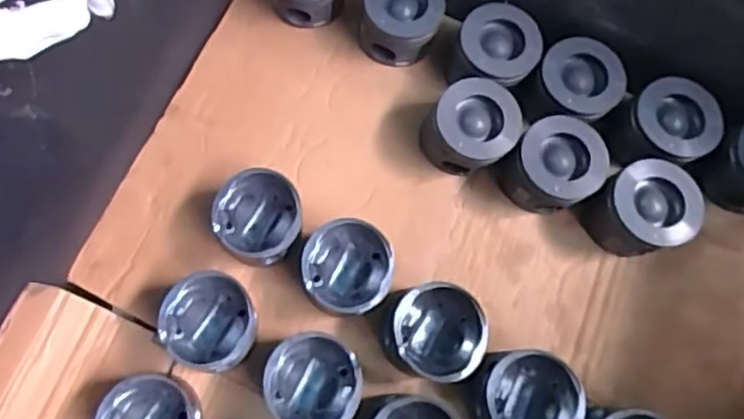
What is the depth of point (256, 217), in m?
0.63
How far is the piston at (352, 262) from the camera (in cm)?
65.2
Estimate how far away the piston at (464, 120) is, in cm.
70.0
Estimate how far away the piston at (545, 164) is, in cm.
68.6
